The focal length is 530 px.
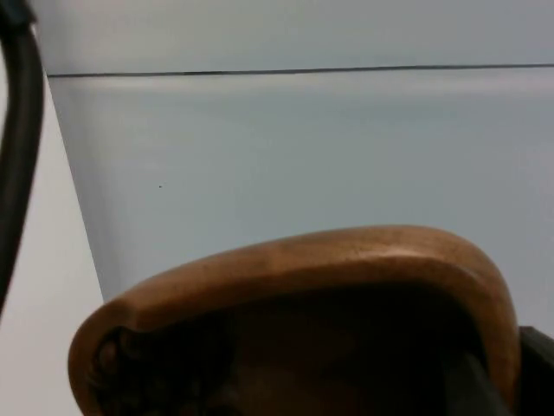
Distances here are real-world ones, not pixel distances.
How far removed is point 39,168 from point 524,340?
0.476 metres

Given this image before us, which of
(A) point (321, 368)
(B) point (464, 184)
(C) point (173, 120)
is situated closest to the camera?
(A) point (321, 368)

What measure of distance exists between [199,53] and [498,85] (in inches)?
9.78

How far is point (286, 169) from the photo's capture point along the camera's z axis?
0.490 metres

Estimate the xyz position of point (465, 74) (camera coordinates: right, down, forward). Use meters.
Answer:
(0.148, -0.116, 0.418)

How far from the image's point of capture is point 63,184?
20.82 inches

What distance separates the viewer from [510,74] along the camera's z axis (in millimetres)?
410

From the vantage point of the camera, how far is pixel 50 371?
1.713 ft

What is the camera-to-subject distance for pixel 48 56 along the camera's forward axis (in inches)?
20.33

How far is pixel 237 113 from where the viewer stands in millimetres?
480

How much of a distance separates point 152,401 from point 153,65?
1.353ft

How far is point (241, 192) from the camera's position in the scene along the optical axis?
1.692 feet

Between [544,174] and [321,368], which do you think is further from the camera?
[544,174]

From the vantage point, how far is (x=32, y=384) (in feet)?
1.637

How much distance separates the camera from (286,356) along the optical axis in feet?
0.421

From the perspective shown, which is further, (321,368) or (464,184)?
(464,184)

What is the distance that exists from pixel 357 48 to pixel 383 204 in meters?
0.139

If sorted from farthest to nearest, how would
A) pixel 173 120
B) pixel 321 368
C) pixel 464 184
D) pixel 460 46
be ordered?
pixel 173 120 > pixel 464 184 > pixel 460 46 > pixel 321 368

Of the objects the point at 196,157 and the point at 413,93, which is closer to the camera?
the point at 413,93

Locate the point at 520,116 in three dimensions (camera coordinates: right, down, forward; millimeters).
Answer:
(193, -84, 420)

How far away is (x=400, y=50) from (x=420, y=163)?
0.096m

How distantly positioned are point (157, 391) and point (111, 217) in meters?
0.483

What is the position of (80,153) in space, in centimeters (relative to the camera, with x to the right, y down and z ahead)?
(-20.4, -7.3, 55.7)
